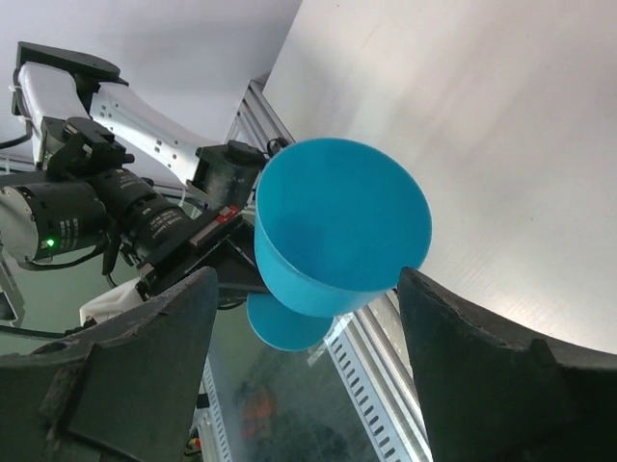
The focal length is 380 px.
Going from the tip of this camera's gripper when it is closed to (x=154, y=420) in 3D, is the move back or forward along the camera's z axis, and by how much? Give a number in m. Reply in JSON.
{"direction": "back", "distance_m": 0.061}

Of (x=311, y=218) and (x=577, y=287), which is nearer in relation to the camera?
(x=311, y=218)

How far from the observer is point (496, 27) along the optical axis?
34.0cm

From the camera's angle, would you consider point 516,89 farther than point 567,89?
Yes

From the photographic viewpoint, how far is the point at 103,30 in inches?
23.99

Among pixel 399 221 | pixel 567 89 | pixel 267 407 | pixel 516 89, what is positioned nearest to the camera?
pixel 399 221

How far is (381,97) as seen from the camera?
45.1 centimetres

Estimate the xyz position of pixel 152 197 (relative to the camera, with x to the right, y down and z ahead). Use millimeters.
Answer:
(-141, -29, 334)

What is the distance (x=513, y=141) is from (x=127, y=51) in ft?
2.074

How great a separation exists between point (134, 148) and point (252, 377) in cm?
50.4

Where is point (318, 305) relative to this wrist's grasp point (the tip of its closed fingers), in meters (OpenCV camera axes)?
(0.005, 0.019, 0.030)

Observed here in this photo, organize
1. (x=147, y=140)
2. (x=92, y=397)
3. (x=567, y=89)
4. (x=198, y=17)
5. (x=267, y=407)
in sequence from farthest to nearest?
1. (x=198, y=17)
2. (x=267, y=407)
3. (x=147, y=140)
4. (x=567, y=89)
5. (x=92, y=397)

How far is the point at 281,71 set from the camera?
66.7cm

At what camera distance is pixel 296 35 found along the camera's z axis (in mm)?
637

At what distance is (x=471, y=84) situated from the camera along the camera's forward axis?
35.5cm

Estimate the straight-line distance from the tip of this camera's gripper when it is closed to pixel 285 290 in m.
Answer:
0.033

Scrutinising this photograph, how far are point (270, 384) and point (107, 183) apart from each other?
0.383m

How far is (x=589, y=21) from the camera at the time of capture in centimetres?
28.0

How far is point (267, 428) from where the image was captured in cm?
56.3

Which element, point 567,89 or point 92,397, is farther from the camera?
point 567,89

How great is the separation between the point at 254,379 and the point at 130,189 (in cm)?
40.1

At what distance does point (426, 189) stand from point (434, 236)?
0.050m

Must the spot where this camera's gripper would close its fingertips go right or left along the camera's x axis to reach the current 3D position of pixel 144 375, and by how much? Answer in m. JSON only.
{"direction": "left", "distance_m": 0.035}

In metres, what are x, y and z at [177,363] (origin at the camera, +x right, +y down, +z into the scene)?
(-0.037, 0.036, 0.103)

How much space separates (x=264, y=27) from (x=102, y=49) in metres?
0.283

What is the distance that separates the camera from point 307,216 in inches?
7.81

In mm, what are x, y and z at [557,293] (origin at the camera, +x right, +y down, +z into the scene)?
(182, 46, 276)
